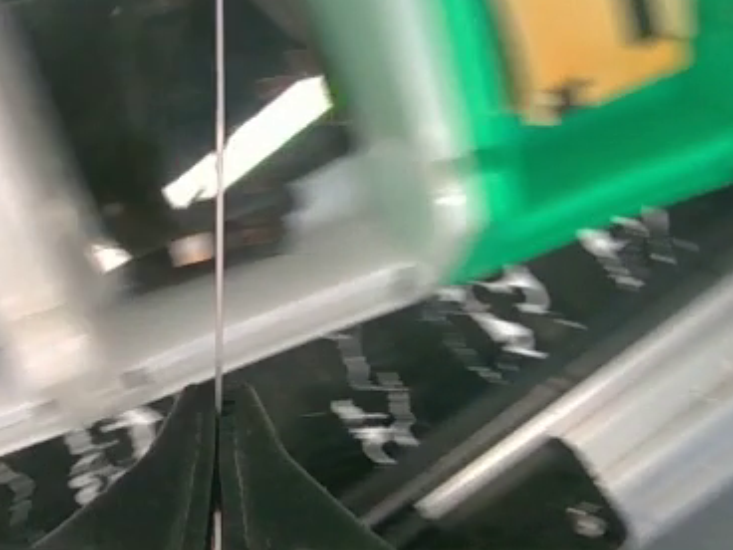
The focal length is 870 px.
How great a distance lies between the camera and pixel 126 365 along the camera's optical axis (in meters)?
0.258

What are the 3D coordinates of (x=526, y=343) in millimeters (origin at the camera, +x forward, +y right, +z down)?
(359, 62, 28)

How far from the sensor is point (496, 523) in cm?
38.1

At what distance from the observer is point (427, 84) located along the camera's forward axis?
226 millimetres

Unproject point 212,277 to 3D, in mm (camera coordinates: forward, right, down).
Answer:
(285, -52, 1)

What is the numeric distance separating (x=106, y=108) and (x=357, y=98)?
0.252 ft

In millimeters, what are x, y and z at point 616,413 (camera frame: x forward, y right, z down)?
(385, 103, 59)

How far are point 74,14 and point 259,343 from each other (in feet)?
0.376

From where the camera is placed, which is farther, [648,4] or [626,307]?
[626,307]

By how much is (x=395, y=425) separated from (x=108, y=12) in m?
0.194

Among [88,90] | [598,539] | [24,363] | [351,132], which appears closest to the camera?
[24,363]

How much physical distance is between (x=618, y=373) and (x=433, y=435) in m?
0.082

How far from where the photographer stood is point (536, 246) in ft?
0.978

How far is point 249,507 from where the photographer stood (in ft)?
0.297

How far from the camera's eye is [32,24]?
0.240 meters

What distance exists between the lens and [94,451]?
0.315 m

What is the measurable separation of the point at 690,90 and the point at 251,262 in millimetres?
161

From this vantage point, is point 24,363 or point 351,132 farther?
point 351,132

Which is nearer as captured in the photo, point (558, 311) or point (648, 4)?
point (648, 4)

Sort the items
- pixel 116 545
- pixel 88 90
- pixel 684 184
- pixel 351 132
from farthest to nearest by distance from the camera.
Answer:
pixel 684 184
pixel 351 132
pixel 88 90
pixel 116 545

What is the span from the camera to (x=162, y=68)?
0.254 meters

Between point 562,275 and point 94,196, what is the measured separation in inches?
7.34

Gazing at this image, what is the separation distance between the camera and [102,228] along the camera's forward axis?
26.5 cm
